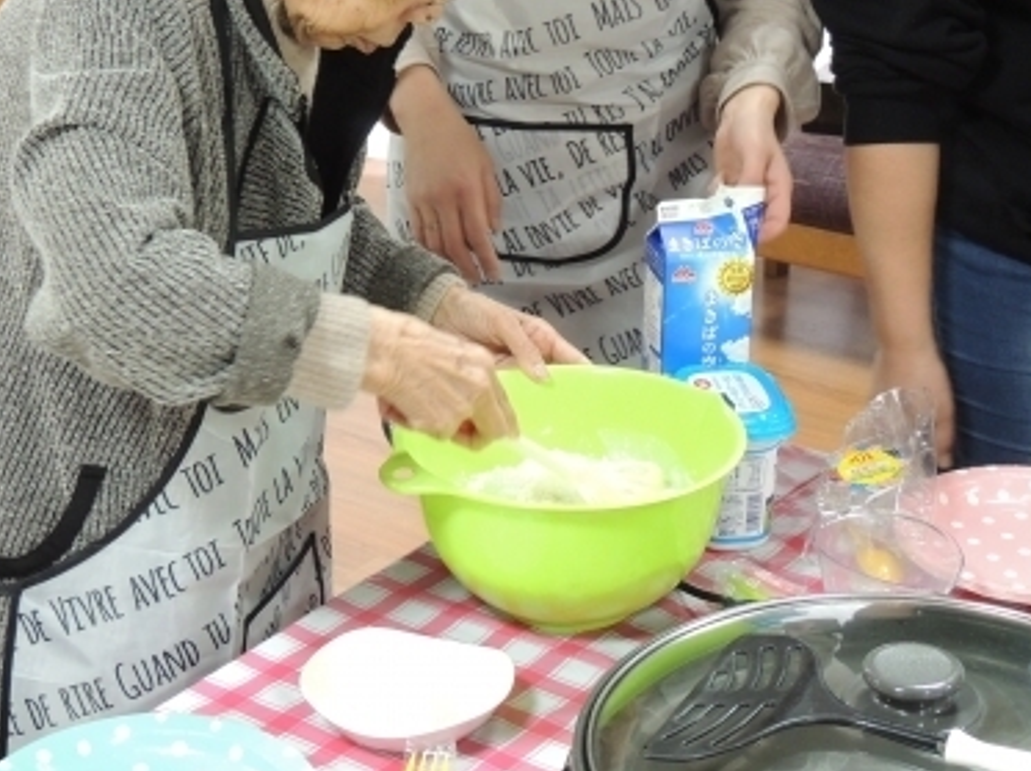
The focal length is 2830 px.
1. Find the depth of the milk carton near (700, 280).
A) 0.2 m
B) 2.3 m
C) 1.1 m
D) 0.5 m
B) 2.3 m
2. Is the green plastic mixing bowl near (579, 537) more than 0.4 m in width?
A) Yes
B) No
B) No
